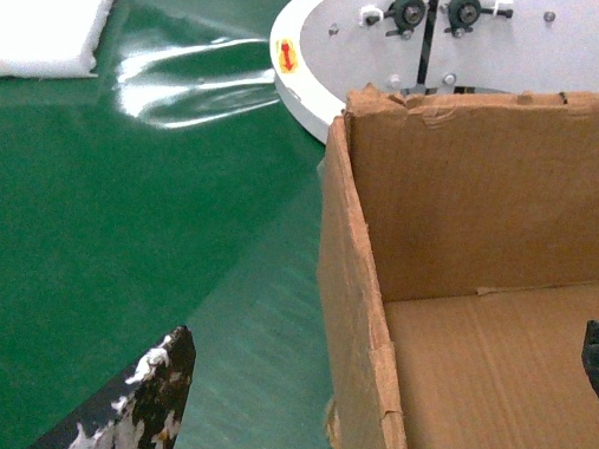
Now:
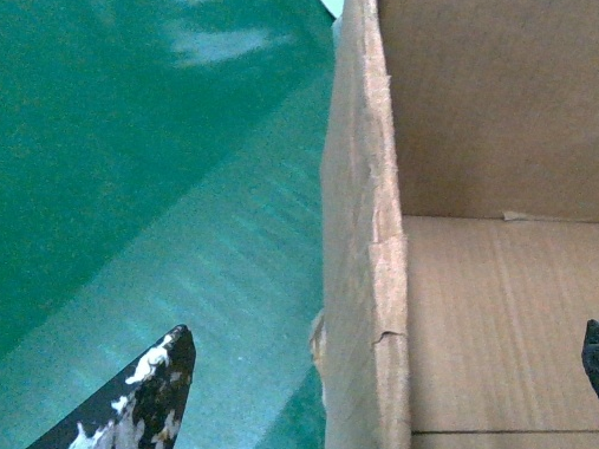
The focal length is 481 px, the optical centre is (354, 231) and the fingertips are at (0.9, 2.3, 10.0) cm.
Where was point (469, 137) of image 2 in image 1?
[436, 236]
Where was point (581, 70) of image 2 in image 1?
[513, 177]
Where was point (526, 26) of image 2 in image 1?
[464, 154]
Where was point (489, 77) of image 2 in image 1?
[443, 191]
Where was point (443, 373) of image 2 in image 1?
[443, 439]
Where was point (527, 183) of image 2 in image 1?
[491, 263]
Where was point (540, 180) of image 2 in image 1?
[501, 259]
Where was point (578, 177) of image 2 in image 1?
[532, 253]
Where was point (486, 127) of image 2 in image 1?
[448, 226]
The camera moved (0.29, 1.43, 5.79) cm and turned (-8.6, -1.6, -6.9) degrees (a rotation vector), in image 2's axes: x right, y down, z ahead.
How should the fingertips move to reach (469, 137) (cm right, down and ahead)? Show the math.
In image 1: (436, 236)
Lens distortion: small
With the camera's turn undone = (436, 236) rotated by (8.6, 1.6, 6.9) degrees = (454, 174)
Shift in y = 174 - 137 = 37 px
Pixels from centre = 174 - 231 = -57 px
Depth = (focal length · move down - pixels from centre · move ahead) / shift = (481 · 1.43 - (-57) · 5.79) / 37 = (687.83 - (-330.03)) / 37 = 1017.86 / 37 = 27.5 cm
Right of the camera = (x - centre x) · depth / focal length = (469 - 354) · 27.5 / 481 = 6.6 cm
Down from the camera = (y - centre y) · depth / focal length = (137 - 231) · 27.5 / 481 = -5.4 cm
Offset = (right, down, depth) - fingertips = (6.6, -5.4, 27.5) - (0.9, 2.3, 10.0) = (5.7, -7.7, 17.5) cm
Is that point where the fingertips would close? no
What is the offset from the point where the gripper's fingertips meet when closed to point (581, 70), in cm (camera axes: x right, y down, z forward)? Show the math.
In image 1: (513, 177)
Lens distortion: small
With the camera's turn undone = (513, 177) rotated by (8.6, 1.6, 6.9) degrees = (542, 123)
Shift in y = 123 - 70 = 53 px
Pixels from centre = 123 - 231 = -108 px
Depth = (focal length · move down - pixels from centre · move ahead) / shift = (481 · 1.43 - (-108) · 5.79) / 53 = (687.83 - (-625.32)) / 53 = 1313.15 / 53 = 24.8 cm
Right of the camera ≈ 11.8 cm
Down from the camera ≈ -8.4 cm
Offset = (right, down, depth) - fingertips = (11.8, -8.4, 24.8) - (0.9, 2.3, 10.0) = (10.9, -10.7, 14.8) cm
Is that point where the fingertips would close? no
